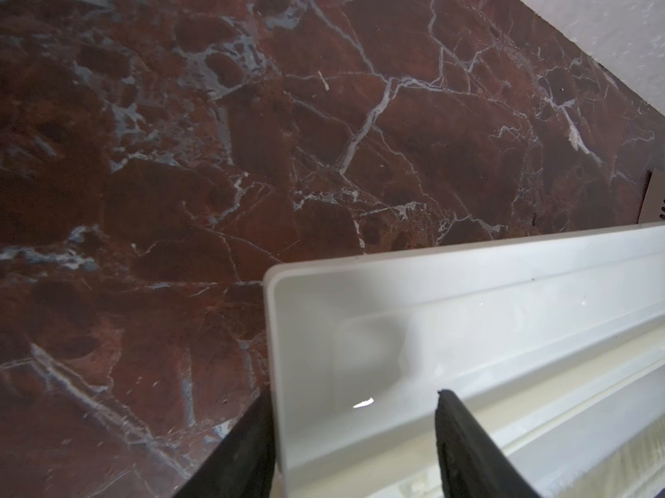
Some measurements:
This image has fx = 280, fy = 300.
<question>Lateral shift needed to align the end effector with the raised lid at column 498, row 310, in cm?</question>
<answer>Right: 6.3 centimetres.</answer>
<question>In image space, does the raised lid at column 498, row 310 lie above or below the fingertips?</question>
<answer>Above.</answer>
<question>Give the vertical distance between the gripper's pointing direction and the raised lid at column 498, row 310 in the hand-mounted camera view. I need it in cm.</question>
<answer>Up: 0.9 centimetres.</answer>
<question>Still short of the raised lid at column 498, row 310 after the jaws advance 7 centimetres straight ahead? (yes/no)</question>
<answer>No.</answer>
